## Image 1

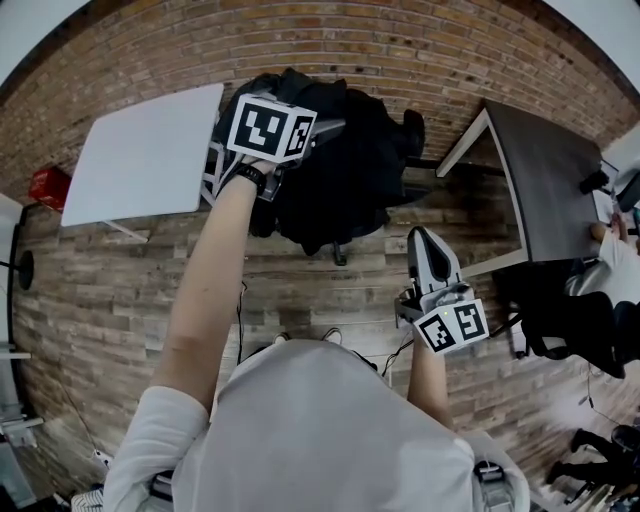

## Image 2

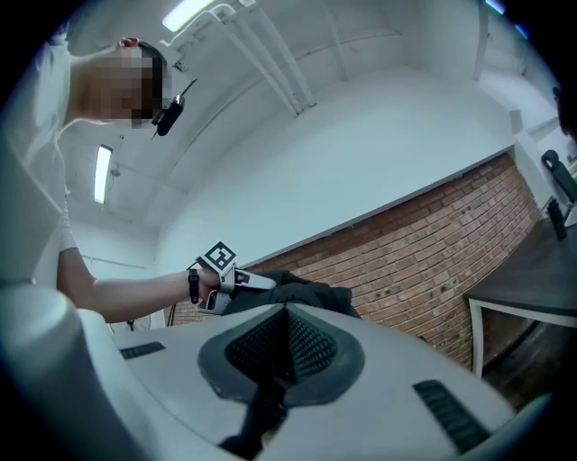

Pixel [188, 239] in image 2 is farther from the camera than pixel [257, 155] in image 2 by 30.2cm.
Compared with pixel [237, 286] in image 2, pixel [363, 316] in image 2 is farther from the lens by 38.8cm.
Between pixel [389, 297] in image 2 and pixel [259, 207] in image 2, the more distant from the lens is pixel [259, 207] in image 2.
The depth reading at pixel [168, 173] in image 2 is 161.6cm.
